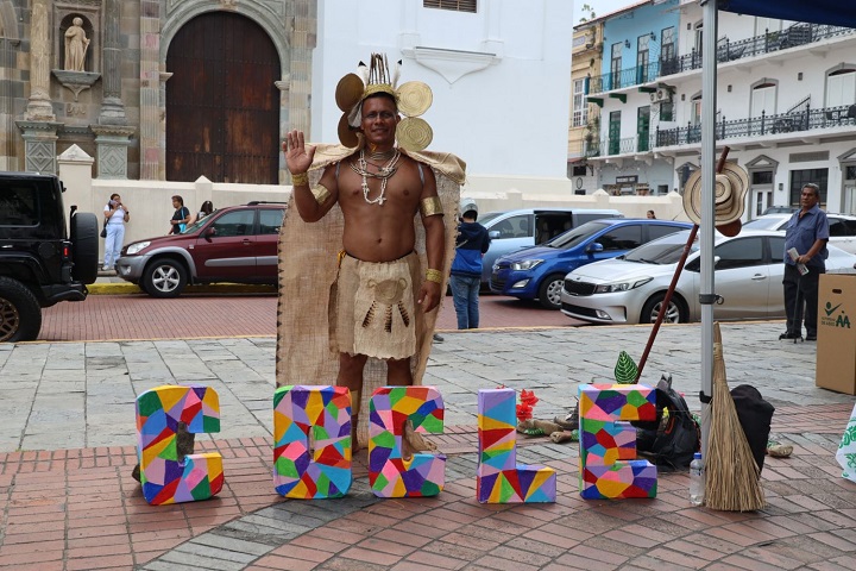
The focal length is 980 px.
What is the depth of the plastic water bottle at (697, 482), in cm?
497.7
